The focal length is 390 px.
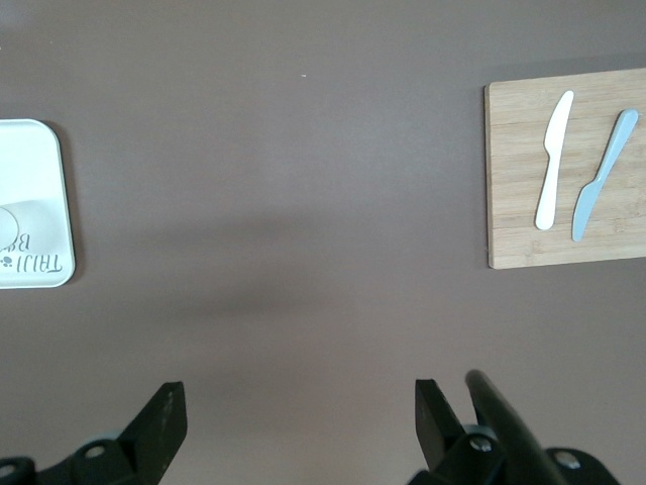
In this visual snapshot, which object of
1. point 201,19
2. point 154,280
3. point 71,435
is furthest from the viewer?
point 71,435

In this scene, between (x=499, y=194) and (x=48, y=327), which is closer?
(x=499, y=194)

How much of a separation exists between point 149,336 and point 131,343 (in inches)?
1.11

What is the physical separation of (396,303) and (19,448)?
595 mm

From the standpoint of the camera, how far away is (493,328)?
54.7cm

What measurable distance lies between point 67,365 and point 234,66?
0.478 meters

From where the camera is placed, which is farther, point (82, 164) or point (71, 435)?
point (71, 435)

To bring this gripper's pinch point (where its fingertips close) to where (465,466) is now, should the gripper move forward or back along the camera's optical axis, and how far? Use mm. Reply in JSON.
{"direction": "back", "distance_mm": 69}

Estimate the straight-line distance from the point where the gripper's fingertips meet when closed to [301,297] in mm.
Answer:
376

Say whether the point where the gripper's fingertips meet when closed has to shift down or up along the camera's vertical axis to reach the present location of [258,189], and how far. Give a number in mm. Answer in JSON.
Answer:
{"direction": "up", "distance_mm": 132}

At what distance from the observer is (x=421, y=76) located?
49.2 cm

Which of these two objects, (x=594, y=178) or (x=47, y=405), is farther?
(x=47, y=405)

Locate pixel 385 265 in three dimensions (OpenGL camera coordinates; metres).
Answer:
(0.081, -0.029, -0.532)

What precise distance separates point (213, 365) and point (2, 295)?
0.307 m

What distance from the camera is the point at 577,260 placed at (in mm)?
518

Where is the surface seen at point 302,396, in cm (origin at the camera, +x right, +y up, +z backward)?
(-3.3, -22.0, -56.3)

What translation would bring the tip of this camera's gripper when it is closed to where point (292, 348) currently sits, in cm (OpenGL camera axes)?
(-3.6, -8.7, -38.7)

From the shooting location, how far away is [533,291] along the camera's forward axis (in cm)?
53.8

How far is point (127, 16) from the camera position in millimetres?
480

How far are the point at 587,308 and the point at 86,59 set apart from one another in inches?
29.35

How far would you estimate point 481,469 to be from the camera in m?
0.094

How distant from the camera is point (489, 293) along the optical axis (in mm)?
538

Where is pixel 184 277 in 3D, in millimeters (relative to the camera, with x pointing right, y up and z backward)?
(-193, -45, -534)

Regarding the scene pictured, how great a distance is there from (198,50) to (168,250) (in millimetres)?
261

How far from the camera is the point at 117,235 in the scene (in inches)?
20.66

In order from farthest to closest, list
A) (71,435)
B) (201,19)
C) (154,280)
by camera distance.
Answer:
(71,435)
(154,280)
(201,19)

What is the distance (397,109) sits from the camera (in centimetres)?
49.9
